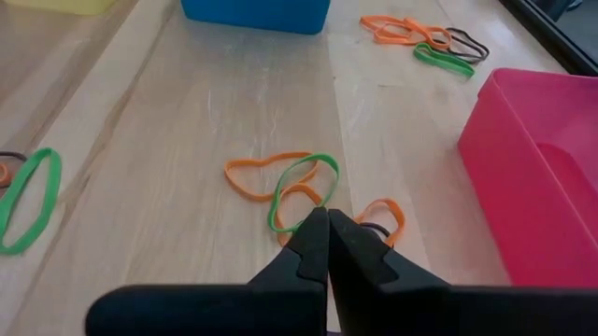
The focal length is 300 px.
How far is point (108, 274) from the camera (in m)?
0.174
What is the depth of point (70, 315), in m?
0.160
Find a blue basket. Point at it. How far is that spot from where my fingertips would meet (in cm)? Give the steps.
Where the fingertips would meet: pixel (329, 221), depth ≈ 10.9 cm
Blue basket: pixel (285, 15), depth ≈ 34.6 cm
Forward = object depth − fingertip depth = 34.6 − 10.9 = 23.7 cm
Right of the fingertips ≈ -2.7 cm
Down from the fingertips ≈ -19.5 cm
Straight-line distance = √(forward² + right² + down²) = √(23.7² + (-2.7)² + (-19.5)²) = 30.8 cm
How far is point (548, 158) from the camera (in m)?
0.273
